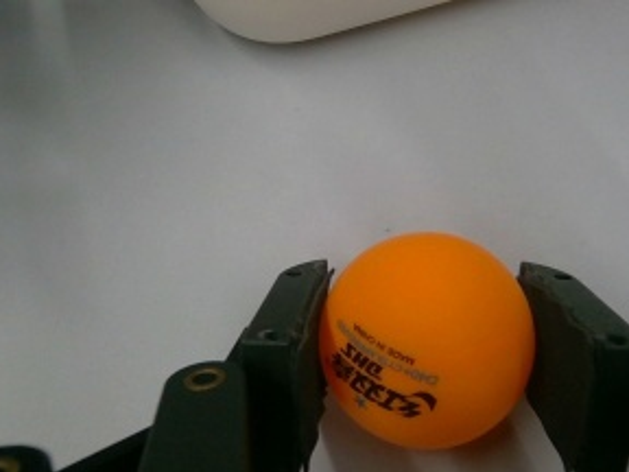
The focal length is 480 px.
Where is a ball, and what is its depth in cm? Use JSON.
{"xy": [429, 341], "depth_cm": 6.3}
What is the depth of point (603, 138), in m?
0.140
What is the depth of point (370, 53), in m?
0.158
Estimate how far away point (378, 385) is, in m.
0.065
